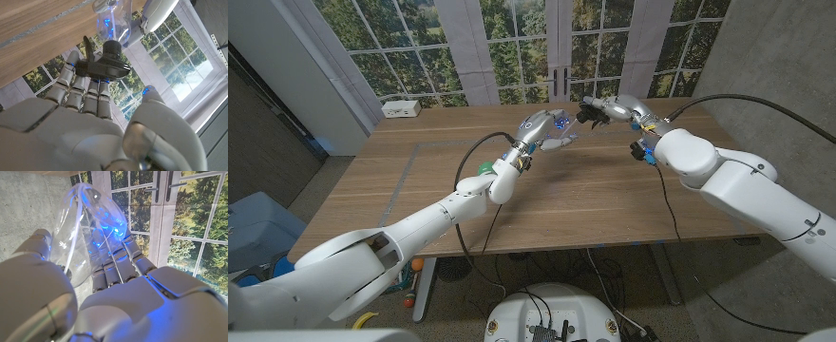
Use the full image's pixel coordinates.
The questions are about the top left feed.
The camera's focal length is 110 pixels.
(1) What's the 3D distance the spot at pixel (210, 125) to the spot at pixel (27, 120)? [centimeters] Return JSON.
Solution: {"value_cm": 204.9}
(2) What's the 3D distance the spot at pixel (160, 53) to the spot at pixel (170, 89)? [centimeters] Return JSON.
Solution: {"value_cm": 24.5}
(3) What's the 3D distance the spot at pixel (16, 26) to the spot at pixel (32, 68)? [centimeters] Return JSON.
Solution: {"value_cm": 28.0}
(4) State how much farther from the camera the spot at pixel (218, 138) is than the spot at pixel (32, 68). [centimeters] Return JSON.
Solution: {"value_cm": 84.8}
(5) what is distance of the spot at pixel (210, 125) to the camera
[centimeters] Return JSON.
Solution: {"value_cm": 152.5}
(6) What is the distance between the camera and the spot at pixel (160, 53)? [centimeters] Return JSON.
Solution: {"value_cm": 77.7}
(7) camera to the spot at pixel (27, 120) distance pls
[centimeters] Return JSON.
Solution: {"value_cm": 5.4}
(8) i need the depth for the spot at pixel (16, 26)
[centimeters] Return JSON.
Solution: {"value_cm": 29.3}
